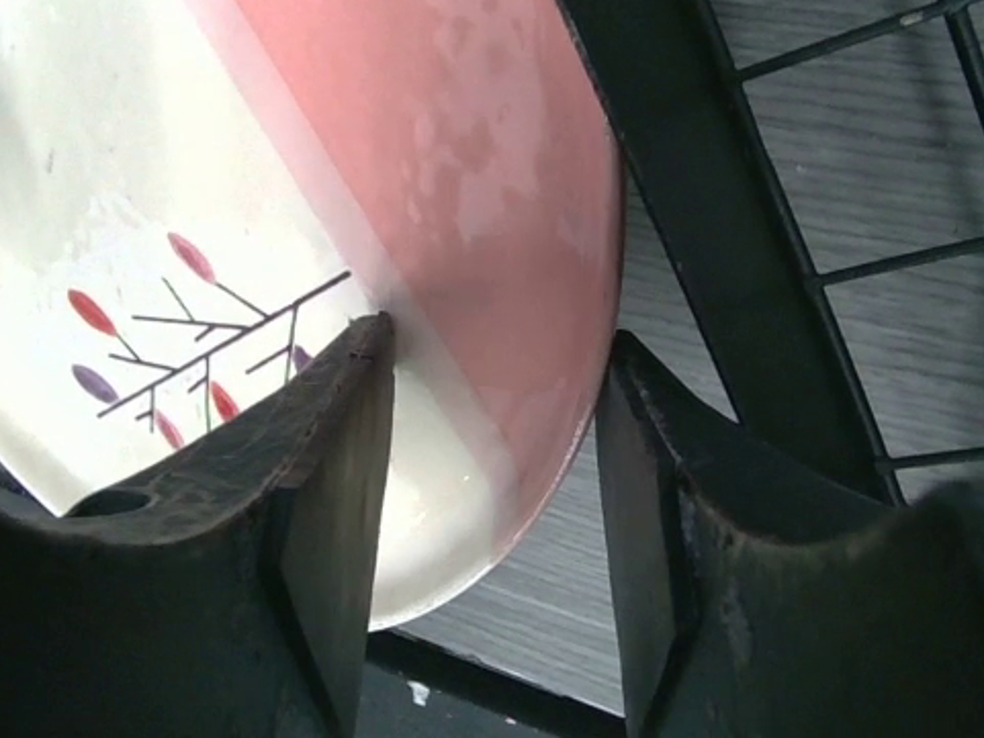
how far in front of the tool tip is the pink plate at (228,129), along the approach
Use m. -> I'd say 0.04 m.
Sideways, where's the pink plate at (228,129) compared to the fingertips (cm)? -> I'd say 5 cm to the left.
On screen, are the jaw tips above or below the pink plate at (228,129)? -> In the picture, the jaw tips are below the pink plate at (228,129).
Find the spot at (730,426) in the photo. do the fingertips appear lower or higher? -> The fingertips are higher in the photo.
